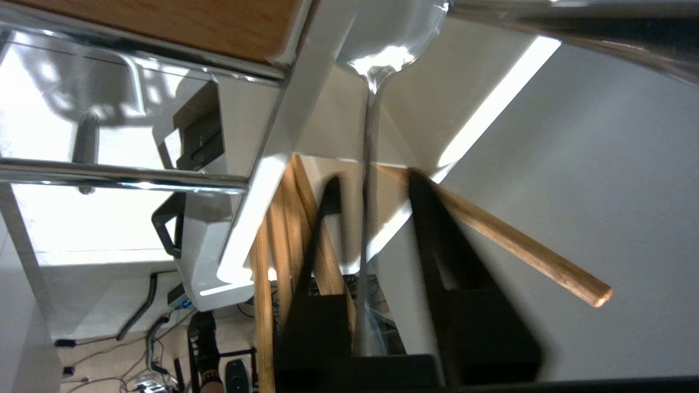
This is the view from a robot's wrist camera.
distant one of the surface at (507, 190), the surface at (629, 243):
The surface at (507, 190)
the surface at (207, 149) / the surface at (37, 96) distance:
35.2 centimeters
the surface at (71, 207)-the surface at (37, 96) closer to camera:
The surface at (37, 96)
